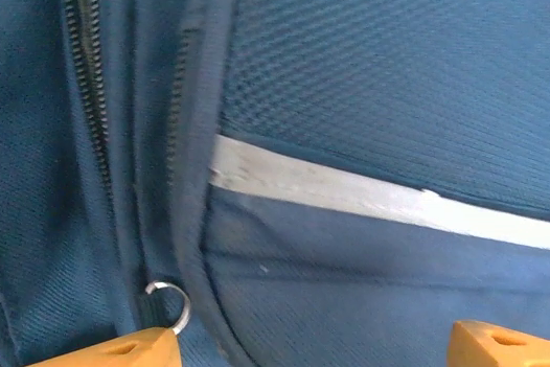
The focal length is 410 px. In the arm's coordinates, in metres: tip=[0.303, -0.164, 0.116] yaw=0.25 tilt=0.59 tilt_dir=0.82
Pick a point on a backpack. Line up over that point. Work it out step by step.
Backpack: at (365, 145)
Spot straight below the gripper: (299, 332)
Error right in the picture ≈ 0.011 m
Error up in the picture ≈ 0.045 m
Picture right, in the arm's axes = (cos(yaw), sin(yaw)) = (cos(0.25), sin(0.25)) = (0.969, 0.247)
Picture up, in the arm's axes = (-sin(yaw), cos(yaw)) = (-0.247, 0.969)
Move = error right × picture right + error up × picture up = 0.011 × (0.969, 0.247) + 0.045 × (-0.247, 0.969) = (0.000, 0.046) m
Goal = tip + move = (0.303, -0.164) + (0.000, 0.046) = (0.303, -0.118) m
Length of the move = √(0.000² + 0.046²) = 0.046 m
Already lined up (within 0.02 m)? 0.046 ≥ 0.02, so no
